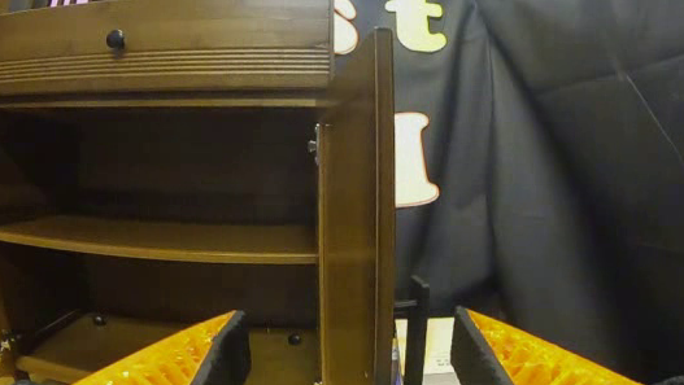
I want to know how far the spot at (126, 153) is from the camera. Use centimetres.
78.1
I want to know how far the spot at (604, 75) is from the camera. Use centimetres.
70.6
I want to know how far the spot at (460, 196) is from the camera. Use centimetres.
125.3
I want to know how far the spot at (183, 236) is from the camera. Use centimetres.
61.1
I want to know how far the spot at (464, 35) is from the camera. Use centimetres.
134.2
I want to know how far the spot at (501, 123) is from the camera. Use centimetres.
116.3
